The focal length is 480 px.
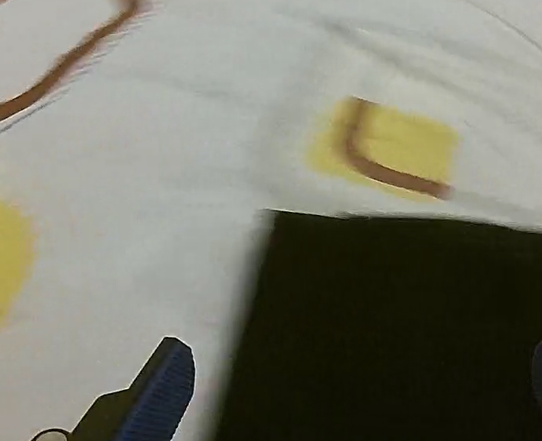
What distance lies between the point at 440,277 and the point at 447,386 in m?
0.054

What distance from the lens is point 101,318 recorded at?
0.204 meters

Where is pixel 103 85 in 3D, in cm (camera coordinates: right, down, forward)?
(-11.7, -8.9, 30.5)

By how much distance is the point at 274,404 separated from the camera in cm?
17.7

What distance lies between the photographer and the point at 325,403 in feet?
0.574

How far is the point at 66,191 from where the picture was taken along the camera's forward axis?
0.247m

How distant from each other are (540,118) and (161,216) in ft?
0.886

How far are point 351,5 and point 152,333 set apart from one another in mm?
325

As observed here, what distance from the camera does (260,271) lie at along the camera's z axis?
0.221 metres

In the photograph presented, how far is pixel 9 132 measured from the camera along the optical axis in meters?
0.272

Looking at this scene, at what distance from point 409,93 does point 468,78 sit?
6.0cm

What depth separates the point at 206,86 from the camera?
0.308 meters

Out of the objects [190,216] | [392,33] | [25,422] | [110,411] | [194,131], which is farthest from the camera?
[392,33]

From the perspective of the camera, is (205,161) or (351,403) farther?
(205,161)

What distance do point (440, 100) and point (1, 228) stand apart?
287mm

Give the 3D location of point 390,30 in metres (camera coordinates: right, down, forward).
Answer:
(0.094, -0.158, 0.367)

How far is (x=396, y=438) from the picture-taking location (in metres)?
0.165

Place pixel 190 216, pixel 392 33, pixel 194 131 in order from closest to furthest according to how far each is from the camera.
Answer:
1. pixel 190 216
2. pixel 194 131
3. pixel 392 33

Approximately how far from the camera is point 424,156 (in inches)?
10.89

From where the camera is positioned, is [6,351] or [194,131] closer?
[6,351]

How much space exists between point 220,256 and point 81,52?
8.36 inches

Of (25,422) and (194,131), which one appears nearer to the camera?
(25,422)

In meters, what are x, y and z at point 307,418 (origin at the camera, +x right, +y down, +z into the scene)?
(0.012, 0.075, 0.172)
